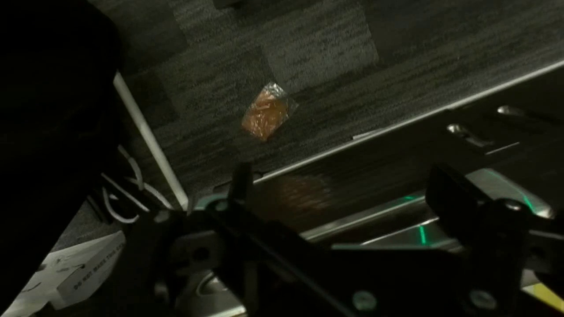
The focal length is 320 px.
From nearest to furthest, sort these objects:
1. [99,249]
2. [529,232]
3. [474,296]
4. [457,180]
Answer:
[474,296]
[529,232]
[457,180]
[99,249]

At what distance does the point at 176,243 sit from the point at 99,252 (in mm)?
1394

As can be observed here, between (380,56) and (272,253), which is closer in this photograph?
(272,253)

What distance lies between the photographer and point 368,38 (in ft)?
3.11

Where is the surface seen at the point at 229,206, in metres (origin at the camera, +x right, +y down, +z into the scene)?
(-0.019, 0.017, 0.115)

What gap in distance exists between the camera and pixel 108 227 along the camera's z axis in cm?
142.5

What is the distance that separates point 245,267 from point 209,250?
0.076 ft

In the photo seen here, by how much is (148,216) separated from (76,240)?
1657 millimetres

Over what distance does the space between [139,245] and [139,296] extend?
2.1 cm

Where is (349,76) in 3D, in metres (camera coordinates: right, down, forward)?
(0.202, -0.254, 0.983)

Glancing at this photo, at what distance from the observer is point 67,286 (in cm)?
108.1

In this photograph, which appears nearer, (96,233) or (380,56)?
(380,56)

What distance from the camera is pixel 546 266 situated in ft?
0.38

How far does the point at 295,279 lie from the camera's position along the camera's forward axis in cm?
7.8

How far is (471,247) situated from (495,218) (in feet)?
0.08

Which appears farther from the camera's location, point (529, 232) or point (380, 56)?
point (380, 56)

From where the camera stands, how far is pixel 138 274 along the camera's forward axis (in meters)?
0.08

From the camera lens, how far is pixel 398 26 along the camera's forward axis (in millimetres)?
932

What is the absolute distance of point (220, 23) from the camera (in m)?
0.97

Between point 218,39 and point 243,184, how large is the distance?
94.5 centimetres

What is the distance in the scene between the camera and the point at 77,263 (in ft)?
3.99

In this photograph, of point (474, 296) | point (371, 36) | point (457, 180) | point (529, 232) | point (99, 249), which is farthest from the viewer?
point (99, 249)

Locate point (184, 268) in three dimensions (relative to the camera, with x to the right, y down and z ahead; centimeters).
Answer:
(-3.5, 3.8, 11.3)
